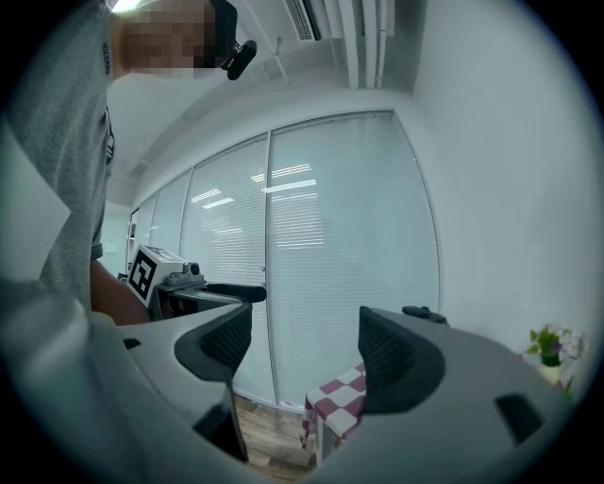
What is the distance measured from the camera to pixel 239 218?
40.80 inches

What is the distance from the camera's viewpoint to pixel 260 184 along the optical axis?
102.8cm

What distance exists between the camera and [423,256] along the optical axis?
2.199ft

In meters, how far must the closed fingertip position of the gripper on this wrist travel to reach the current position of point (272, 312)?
0.888

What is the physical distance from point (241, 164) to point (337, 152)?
32.81 inches

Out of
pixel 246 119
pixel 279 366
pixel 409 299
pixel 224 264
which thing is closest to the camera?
pixel 409 299

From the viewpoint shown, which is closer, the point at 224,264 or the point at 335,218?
the point at 335,218

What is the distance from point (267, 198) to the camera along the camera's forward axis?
994 millimetres

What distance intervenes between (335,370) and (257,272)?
810 millimetres

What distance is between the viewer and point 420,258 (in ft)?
2.212

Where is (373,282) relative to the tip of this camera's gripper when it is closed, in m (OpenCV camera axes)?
(0.394, 0.183, 0.626)

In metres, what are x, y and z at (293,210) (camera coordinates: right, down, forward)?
(-0.070, -0.193, 0.928)

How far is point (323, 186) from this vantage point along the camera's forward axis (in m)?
0.896

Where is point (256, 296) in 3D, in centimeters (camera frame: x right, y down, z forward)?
(-7.7, 9.2, 21.6)

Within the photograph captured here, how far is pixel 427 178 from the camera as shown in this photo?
0.688 meters

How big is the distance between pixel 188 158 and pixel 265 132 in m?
1.285

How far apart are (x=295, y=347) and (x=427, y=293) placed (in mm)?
858

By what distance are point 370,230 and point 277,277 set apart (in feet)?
2.076

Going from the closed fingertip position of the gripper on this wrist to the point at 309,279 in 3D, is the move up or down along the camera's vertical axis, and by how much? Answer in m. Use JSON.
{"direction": "down", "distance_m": 0.183}

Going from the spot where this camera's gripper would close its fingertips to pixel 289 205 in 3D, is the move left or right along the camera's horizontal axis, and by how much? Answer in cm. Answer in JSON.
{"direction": "left", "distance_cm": 9.0}

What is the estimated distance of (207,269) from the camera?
3.503ft

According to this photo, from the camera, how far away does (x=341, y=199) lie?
2.794 ft

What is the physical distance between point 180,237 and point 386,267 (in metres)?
1.851

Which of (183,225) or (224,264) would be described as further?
(183,225)

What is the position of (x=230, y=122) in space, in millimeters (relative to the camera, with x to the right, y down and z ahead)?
(-873, -1403, 1318)

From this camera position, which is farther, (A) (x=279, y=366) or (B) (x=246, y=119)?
(B) (x=246, y=119)

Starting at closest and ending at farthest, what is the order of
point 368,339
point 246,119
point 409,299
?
point 368,339
point 409,299
point 246,119
